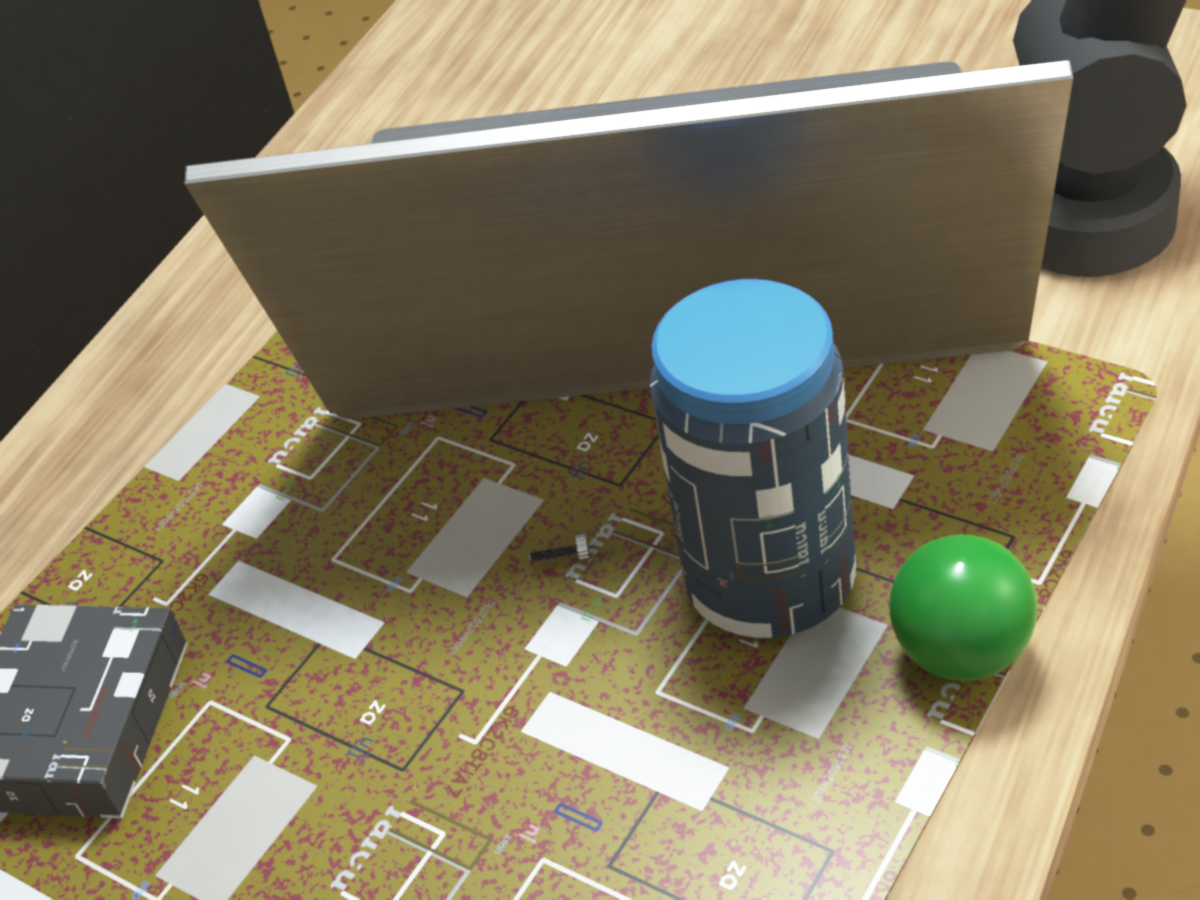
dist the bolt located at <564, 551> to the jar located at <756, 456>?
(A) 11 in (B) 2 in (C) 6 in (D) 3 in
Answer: C
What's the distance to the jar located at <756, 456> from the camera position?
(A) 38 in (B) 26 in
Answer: B
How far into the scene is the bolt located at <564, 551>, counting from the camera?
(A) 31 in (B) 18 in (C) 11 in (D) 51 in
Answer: A
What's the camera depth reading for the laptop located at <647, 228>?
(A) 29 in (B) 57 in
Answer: A
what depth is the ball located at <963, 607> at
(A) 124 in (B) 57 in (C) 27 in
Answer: C
